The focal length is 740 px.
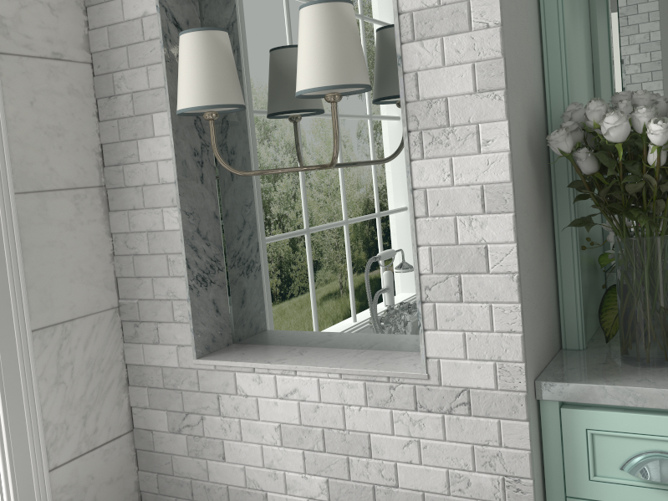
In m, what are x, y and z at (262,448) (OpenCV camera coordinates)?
(-0.20, 0.54, 2.04)

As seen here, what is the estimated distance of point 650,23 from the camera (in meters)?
2.17

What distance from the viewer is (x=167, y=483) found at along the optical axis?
2.23 m

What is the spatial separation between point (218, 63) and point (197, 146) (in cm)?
35

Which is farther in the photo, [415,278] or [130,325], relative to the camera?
[130,325]

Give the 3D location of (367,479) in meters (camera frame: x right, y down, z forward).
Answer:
(0.08, 0.58, 1.90)

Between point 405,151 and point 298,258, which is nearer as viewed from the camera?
point 405,151

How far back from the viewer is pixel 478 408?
1.73 meters

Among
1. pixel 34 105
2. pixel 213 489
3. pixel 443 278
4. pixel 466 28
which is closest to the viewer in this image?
pixel 466 28

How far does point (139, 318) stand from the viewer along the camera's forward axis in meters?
2.20

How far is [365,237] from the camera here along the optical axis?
201cm

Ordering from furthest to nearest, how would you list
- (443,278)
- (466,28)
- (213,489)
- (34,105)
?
(213,489)
(34,105)
(443,278)
(466,28)

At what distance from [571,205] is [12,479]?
159 centimetres

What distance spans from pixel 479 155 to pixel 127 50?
1.07 m

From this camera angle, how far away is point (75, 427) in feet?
6.79

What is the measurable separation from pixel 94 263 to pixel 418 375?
3.29ft

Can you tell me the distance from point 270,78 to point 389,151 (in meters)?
0.42

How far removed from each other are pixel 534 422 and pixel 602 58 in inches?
44.9

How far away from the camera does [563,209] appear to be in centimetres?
193

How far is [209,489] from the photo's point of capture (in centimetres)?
215

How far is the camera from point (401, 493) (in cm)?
186

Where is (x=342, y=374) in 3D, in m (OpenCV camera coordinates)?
(0.02, 0.31, 1.89)

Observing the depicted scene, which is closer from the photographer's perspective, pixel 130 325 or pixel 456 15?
pixel 456 15
